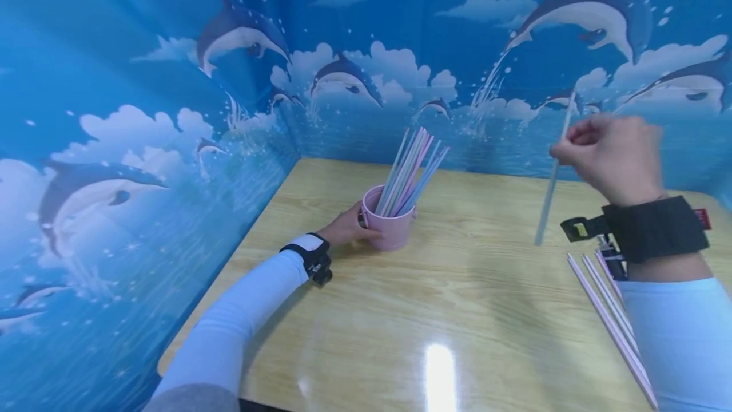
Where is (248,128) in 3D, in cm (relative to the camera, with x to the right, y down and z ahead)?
(-24.4, -17.7, 55.9)

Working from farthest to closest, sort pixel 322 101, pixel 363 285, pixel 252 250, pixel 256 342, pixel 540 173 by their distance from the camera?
1. pixel 540 173
2. pixel 322 101
3. pixel 252 250
4. pixel 363 285
5. pixel 256 342

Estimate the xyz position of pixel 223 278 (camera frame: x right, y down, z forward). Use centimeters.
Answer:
(-26.0, 14.4, 49.0)

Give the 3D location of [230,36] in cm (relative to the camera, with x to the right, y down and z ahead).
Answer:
(-22.6, -31.1, 45.0)

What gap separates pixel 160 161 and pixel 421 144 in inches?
16.32

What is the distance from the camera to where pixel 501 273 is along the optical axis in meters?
0.49

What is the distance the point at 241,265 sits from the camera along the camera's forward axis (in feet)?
1.69

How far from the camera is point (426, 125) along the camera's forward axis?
0.60 metres

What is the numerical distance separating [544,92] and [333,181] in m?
0.50

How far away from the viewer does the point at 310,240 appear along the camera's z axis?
0.43 m

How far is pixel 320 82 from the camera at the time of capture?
0.56 meters

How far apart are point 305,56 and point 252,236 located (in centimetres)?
40.9

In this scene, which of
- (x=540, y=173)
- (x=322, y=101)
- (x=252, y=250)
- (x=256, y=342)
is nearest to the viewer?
(x=256, y=342)

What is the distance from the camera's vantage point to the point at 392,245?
20.65 inches

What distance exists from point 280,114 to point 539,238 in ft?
1.93

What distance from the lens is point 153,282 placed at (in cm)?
40.5

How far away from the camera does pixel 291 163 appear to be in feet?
2.42

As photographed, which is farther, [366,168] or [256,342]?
[366,168]

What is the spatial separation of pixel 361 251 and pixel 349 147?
0.33 m

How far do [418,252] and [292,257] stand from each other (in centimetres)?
24.9

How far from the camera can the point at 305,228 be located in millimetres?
592

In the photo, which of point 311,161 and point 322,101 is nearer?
point 322,101

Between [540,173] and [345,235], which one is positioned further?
[540,173]
